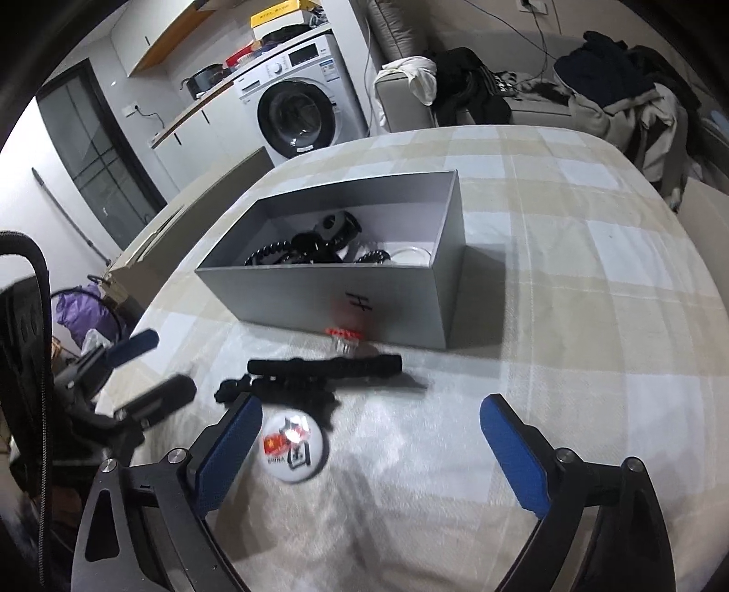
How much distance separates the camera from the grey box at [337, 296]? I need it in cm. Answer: 15
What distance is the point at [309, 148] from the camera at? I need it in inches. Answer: 48
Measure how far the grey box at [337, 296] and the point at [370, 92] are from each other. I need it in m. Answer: 1.33
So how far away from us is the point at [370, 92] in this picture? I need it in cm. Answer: 100
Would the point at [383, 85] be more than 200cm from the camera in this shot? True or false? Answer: False.
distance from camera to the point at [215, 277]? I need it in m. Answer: 0.18
